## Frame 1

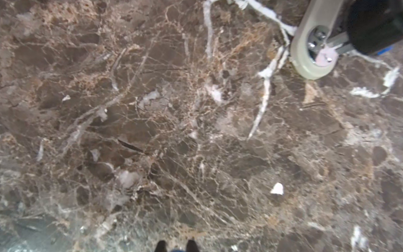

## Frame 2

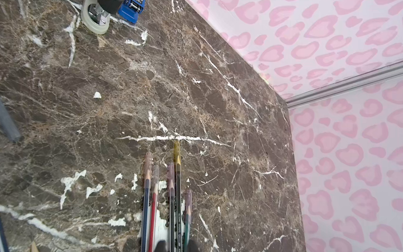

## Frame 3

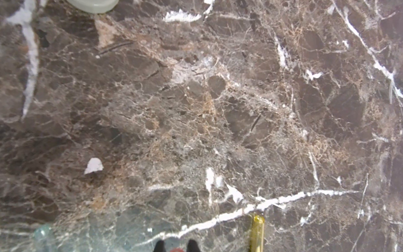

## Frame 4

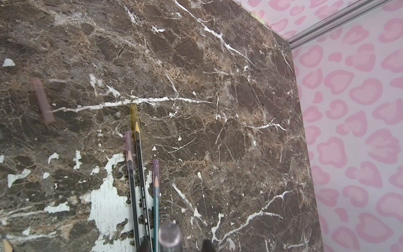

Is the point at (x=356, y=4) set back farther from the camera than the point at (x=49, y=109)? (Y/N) Y
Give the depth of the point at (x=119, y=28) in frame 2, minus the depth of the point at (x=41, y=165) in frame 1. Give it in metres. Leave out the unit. 0.194
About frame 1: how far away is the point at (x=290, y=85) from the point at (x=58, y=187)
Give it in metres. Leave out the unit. 0.175
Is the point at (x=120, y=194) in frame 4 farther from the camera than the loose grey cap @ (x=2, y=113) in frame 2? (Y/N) Y
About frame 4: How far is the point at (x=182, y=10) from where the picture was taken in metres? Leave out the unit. 0.405
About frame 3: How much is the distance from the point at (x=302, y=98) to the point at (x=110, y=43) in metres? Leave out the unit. 0.185
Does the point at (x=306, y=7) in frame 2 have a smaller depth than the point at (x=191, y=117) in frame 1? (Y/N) N
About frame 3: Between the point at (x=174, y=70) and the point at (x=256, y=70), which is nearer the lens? point at (x=174, y=70)
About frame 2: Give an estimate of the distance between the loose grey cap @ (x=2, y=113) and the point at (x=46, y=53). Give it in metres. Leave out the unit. 0.082
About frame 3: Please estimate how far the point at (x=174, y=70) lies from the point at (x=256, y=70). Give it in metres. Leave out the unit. 0.078
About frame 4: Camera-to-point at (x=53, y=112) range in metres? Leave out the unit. 0.210
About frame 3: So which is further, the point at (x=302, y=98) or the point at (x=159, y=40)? point at (x=302, y=98)
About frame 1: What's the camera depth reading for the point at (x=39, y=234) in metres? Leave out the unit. 0.107
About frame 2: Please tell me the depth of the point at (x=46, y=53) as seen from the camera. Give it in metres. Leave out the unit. 0.214
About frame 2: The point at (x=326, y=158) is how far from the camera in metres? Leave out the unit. 0.798
